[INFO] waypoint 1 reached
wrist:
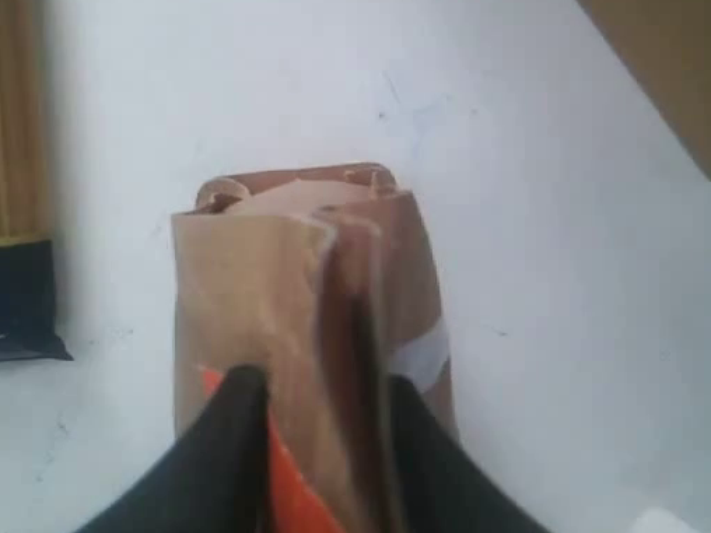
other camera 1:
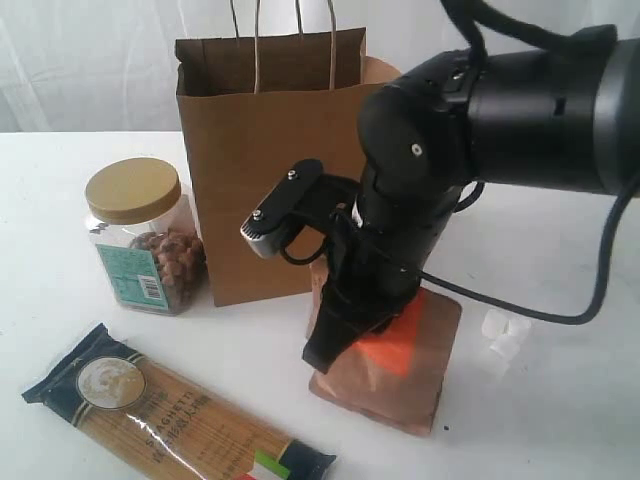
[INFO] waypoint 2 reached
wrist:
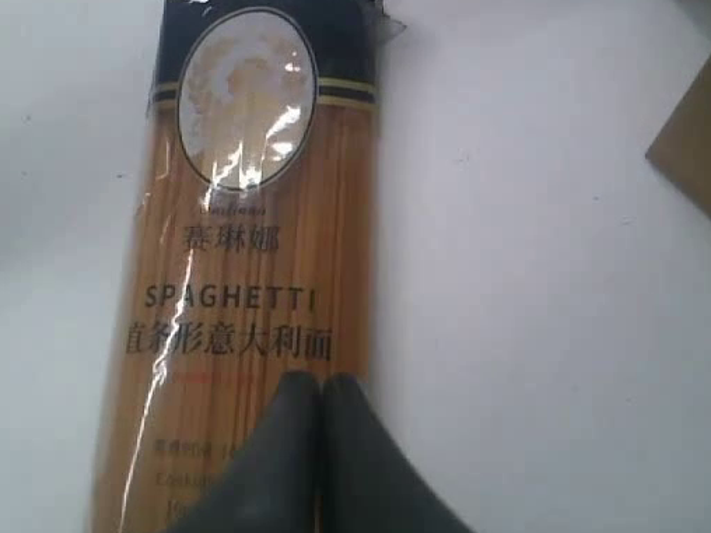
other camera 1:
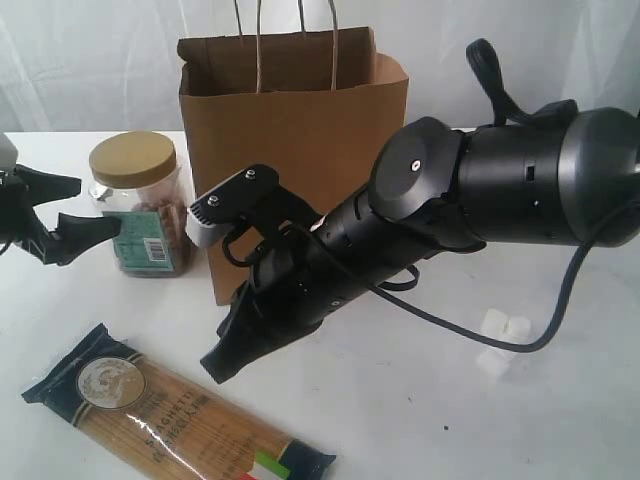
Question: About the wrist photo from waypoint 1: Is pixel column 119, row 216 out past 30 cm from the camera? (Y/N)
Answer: N

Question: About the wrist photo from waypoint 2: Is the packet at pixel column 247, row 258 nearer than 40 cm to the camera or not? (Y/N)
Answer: Y

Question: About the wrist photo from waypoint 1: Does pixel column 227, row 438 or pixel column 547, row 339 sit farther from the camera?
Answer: pixel column 547, row 339

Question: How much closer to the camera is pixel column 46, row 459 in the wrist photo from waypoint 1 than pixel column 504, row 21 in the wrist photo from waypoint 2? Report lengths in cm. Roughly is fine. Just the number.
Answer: 4

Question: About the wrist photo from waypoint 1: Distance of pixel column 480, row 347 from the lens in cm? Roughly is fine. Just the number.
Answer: 25

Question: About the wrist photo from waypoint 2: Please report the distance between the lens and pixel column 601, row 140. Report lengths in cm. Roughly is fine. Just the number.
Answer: 25

